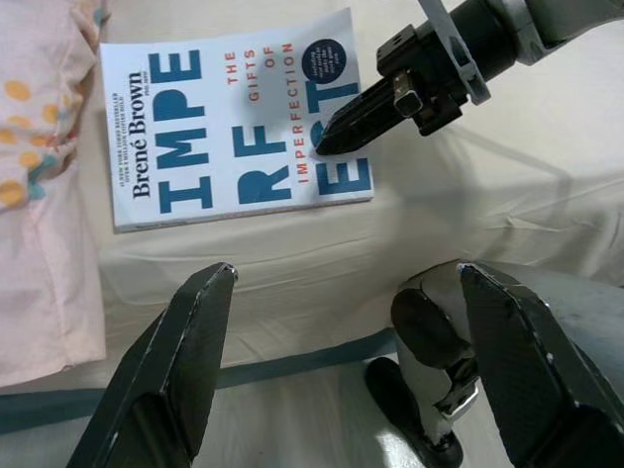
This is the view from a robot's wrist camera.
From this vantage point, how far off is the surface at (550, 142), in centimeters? 37.1
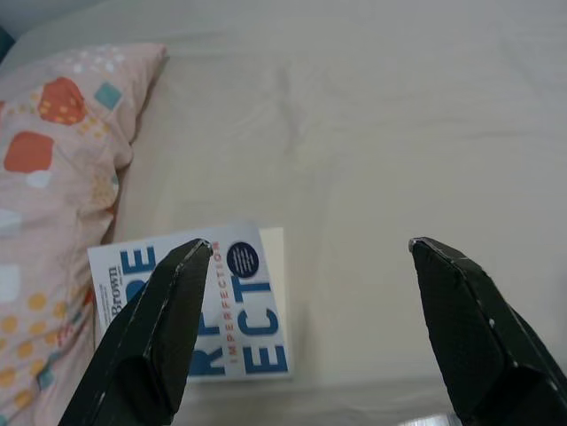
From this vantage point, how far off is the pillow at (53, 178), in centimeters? 41.4
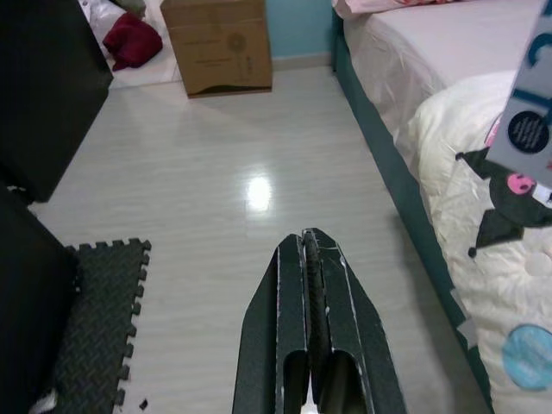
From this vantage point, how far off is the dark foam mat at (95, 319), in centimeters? 92.3
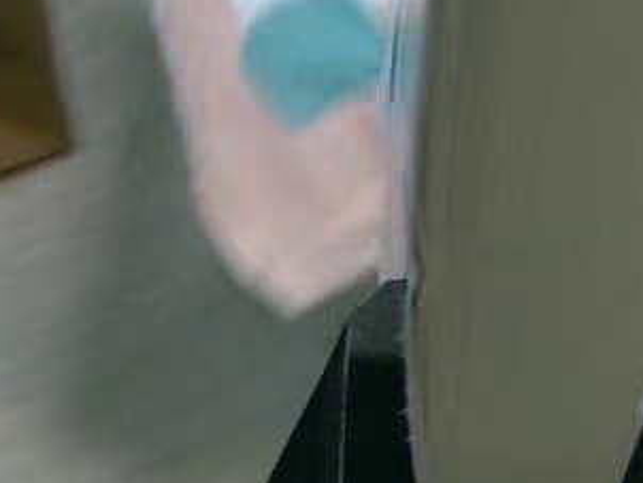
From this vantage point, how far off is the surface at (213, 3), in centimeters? 28.3
